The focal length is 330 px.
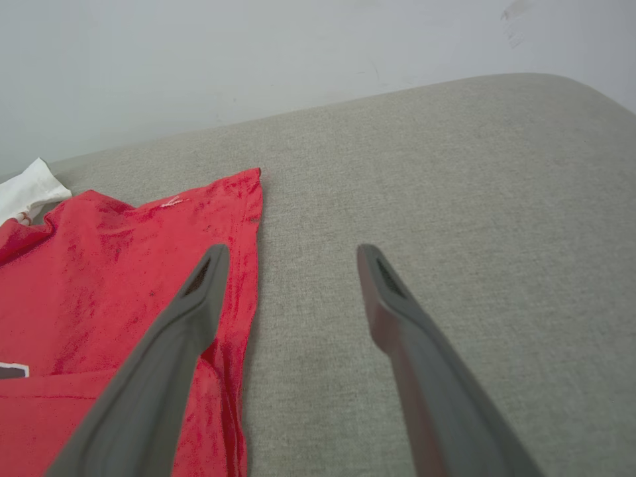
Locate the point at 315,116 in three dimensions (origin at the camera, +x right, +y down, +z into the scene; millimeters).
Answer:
(-4, -139, 366)

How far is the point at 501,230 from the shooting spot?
21.3cm

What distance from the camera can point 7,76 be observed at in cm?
45.8

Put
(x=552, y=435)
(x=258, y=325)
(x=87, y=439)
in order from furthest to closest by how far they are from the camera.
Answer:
(x=258, y=325) → (x=552, y=435) → (x=87, y=439)

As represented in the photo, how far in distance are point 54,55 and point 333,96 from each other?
0.440m

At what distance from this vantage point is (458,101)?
33.9 centimetres

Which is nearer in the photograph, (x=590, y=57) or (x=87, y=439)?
(x=87, y=439)

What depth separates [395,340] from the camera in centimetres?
8.0

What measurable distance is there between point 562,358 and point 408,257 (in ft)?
0.292

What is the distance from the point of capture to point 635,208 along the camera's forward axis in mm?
217

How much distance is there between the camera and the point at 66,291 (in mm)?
208

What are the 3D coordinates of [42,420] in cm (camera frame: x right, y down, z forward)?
(-14.6, 9.7, 15.5)

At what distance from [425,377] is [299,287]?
0.449 ft

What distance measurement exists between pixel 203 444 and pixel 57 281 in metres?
0.164

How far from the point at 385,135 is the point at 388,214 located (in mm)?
108

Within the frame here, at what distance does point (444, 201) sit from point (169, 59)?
1.526 ft

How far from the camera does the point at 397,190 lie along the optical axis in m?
0.248

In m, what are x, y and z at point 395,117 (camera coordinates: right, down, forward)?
(0.077, -0.121, 0.329)

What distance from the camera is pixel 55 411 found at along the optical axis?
0.157 meters

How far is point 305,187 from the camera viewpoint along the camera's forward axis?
263 mm

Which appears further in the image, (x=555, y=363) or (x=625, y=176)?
(x=625, y=176)

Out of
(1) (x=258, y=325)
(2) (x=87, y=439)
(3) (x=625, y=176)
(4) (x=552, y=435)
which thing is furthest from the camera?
(3) (x=625, y=176)

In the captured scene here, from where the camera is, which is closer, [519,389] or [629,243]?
[519,389]
